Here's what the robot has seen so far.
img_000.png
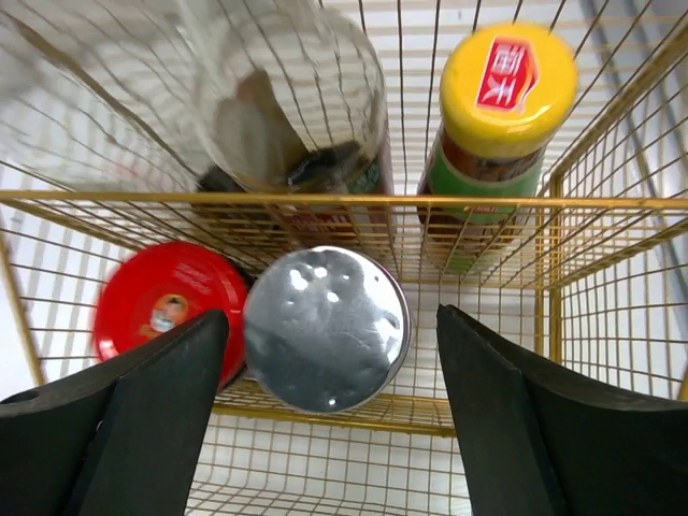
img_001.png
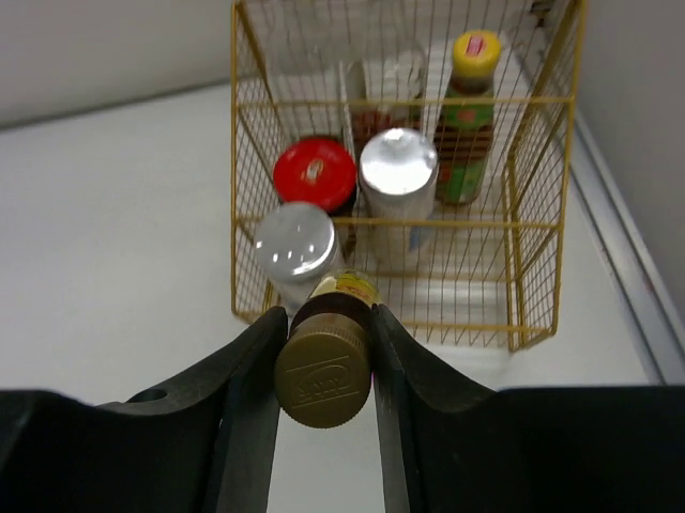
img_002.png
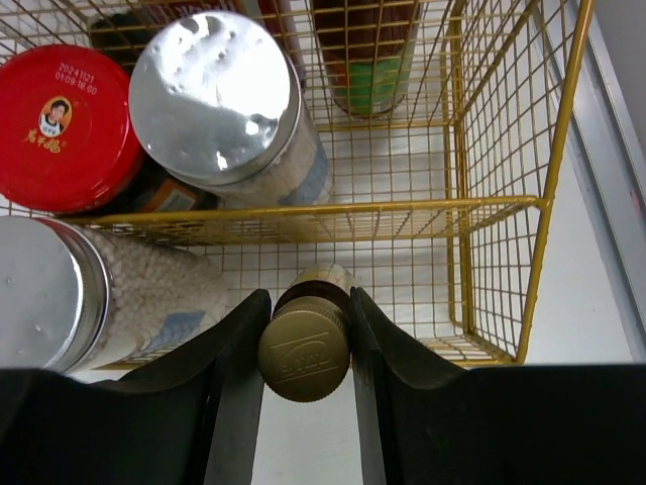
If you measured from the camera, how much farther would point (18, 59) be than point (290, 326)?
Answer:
Around 36 millimeters.
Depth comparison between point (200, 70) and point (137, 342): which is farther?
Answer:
Point (137, 342).
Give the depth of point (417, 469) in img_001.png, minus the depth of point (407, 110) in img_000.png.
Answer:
-280 millimeters.
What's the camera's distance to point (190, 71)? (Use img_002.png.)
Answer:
Around 130 millimeters.
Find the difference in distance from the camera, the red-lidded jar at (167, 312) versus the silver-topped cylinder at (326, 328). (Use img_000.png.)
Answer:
Around 25 millimeters.
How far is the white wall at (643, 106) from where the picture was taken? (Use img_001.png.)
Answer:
Around 467 millimeters.
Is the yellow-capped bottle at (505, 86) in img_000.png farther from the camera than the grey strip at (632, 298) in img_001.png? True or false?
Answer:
False.
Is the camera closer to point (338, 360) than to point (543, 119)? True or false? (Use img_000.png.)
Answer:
False.
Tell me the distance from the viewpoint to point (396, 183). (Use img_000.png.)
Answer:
Around 333 millimeters.
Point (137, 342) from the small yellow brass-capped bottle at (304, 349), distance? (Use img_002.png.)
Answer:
Around 90 millimeters.
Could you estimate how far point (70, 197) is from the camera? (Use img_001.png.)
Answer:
Around 557 millimeters.
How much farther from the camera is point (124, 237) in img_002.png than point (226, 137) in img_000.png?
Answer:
43 millimeters.
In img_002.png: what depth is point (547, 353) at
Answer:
Around 296 millimeters.
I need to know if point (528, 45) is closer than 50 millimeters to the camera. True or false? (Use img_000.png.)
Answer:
False.
